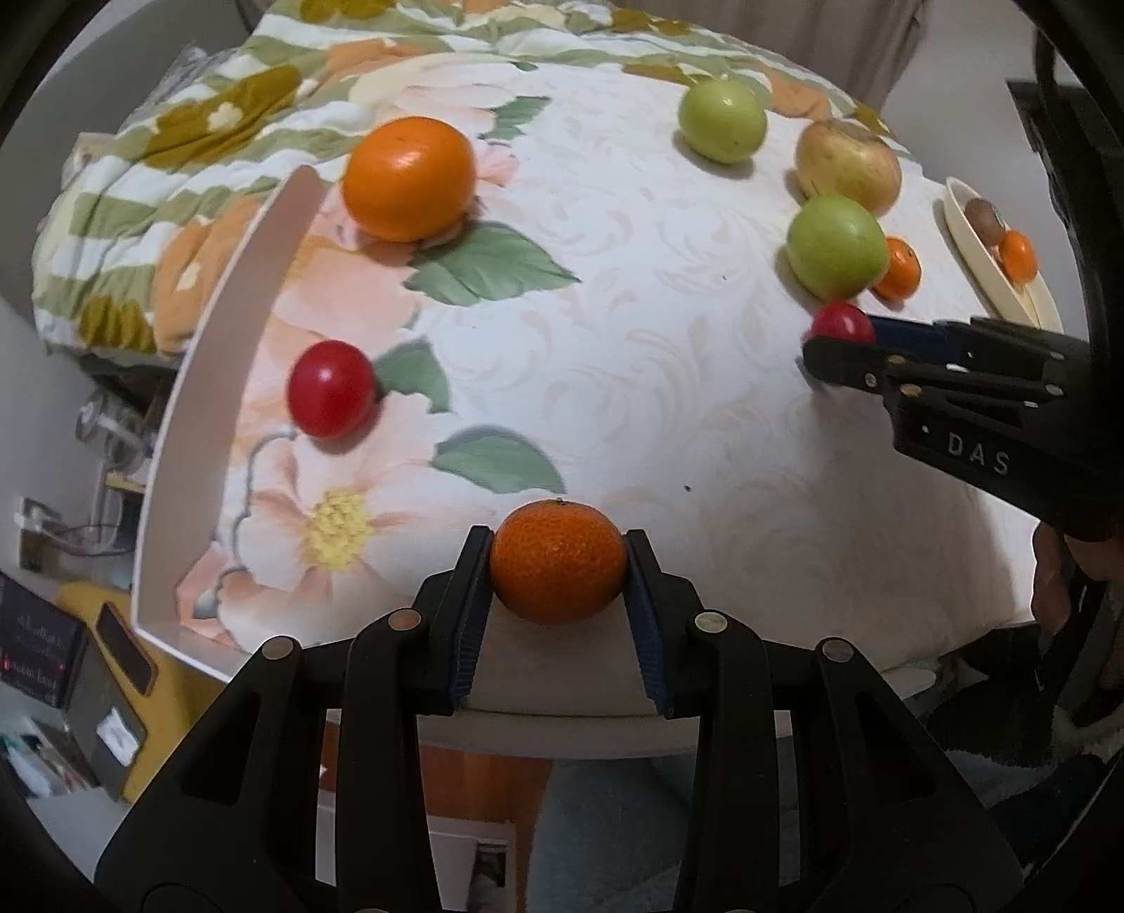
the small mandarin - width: 3.4 cm.
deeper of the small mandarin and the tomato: The tomato.
